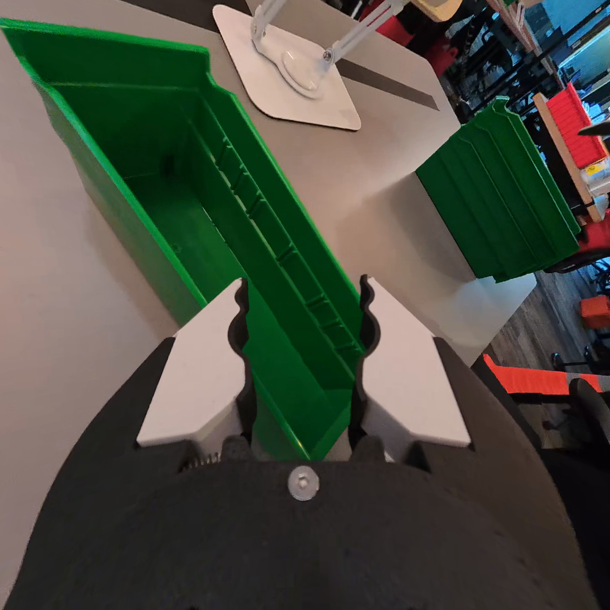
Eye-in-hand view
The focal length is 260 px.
Give the 3D distance separating the spot at <227, 112> and the spot at <1, 453>.
25.3 centimetres
Give the 3D distance separating the spot at <193, 339> and the spot at <431, 33>.
384.1 centimetres
Give the 3D distance separating the spot at <595, 44> and the spot at <517, 318>.
575.5 centimetres
does the spot at <71, 23> sit closer to the lens than the spot at <431, 33> does
Write 1 for yes and 0 for no.
1
